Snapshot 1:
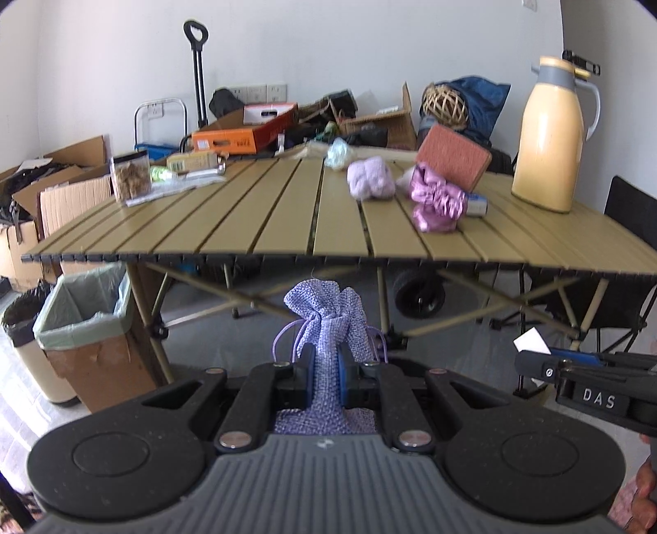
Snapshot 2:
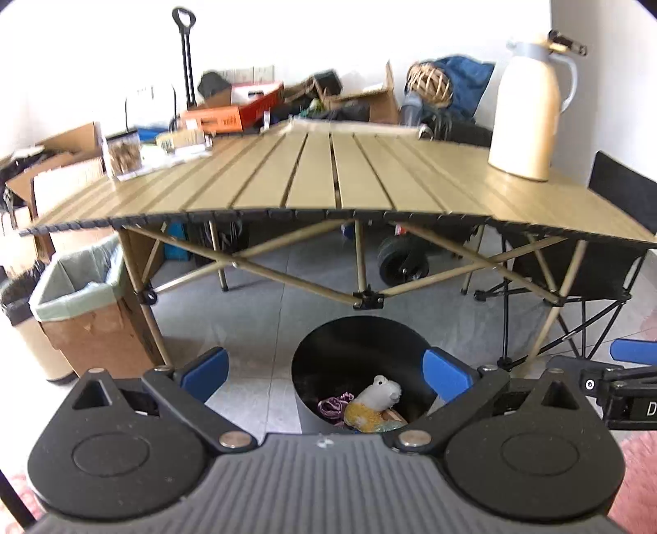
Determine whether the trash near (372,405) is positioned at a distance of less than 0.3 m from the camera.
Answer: No
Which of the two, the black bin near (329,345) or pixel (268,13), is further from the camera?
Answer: Pixel (268,13)
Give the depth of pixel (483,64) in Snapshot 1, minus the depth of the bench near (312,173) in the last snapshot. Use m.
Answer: 0.596 m
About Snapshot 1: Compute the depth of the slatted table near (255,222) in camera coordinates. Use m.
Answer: 0.371 m
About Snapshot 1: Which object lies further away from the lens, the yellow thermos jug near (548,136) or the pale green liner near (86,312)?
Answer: The pale green liner
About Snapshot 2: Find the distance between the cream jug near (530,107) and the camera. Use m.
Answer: 0.431 m
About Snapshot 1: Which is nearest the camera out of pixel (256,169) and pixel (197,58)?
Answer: Pixel (256,169)
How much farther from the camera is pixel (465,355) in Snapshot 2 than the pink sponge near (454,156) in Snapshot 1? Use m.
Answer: 0.373 m
